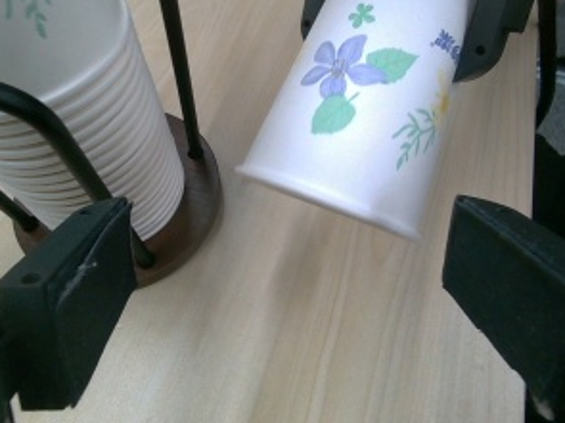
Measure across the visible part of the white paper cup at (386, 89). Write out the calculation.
Physical size ≈ 5.1 cm
Opposite edges: (299, 57), (446, 111)
Apparent size = sqrt((446 - 299)^2 + (111 - 57)^2) = 157 px
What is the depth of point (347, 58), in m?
0.128
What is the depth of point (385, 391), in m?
0.179
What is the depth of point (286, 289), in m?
0.201
